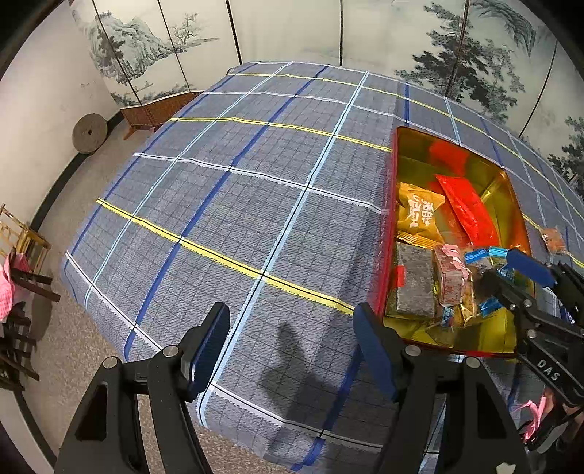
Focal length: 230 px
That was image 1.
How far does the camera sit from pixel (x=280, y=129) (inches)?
It's 11.7 inches away.
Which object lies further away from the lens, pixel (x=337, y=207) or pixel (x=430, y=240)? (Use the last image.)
Pixel (x=337, y=207) lies farther out.
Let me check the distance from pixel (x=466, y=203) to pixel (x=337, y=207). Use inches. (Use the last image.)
Around 6.2 inches, point to point.
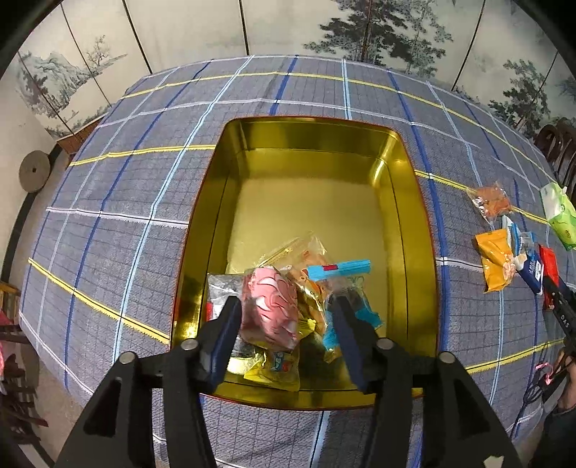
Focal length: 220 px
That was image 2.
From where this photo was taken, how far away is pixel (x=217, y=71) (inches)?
Roughly 13.5 inches from the viewpoint.
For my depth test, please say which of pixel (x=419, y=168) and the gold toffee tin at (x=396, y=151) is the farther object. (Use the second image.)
It would be pixel (x=419, y=168).
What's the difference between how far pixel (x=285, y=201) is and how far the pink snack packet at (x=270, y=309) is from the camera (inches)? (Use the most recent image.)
Looks like 3.3 inches.
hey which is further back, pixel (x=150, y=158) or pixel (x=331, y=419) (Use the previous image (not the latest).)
Pixel (x=150, y=158) is the farther one.
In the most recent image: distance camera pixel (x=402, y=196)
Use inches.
Around 7.4 inches.
